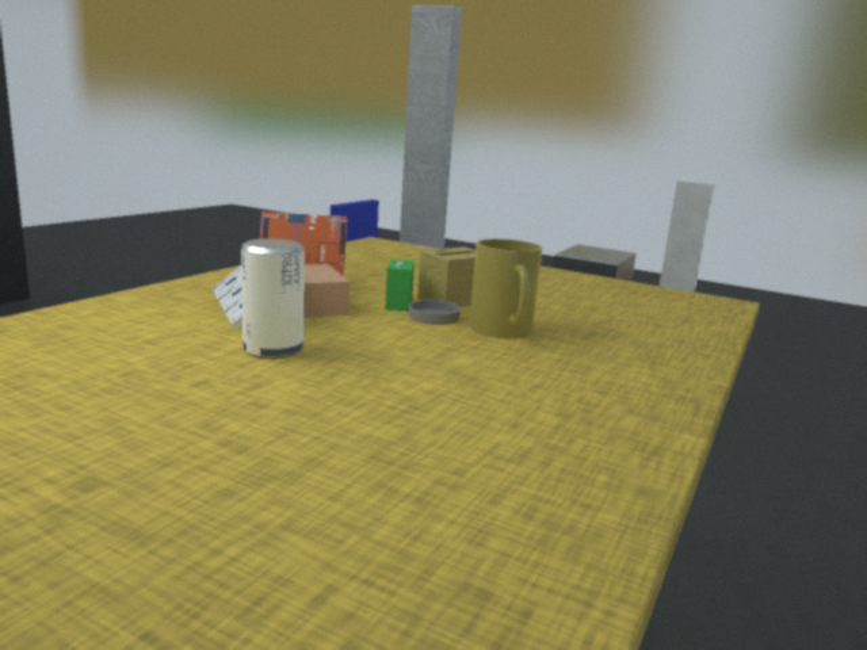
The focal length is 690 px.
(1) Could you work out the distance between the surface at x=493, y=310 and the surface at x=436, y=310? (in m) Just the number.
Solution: 0.122
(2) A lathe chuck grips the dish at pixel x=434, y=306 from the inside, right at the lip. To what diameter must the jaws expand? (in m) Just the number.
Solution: 0.065
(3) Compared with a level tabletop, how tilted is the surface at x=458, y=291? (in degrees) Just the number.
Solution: 90
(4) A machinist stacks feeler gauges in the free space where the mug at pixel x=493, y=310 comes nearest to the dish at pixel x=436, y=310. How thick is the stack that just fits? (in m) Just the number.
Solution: 0.018
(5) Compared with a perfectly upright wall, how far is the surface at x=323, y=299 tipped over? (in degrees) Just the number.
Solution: 0
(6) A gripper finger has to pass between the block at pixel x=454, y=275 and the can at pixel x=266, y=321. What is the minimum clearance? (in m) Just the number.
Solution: 0.259
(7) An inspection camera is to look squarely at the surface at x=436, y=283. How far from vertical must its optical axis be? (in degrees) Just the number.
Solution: 90
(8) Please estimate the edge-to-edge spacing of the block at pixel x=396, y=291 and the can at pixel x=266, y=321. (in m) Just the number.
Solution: 0.191
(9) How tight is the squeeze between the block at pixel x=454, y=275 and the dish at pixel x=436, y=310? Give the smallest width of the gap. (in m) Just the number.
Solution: 0.010
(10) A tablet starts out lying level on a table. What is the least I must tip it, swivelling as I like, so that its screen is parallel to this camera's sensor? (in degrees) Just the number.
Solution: 73
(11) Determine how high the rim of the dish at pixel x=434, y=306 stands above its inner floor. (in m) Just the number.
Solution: 0.012
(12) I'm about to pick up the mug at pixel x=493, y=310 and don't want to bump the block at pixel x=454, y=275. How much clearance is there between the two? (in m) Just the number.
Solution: 0.063
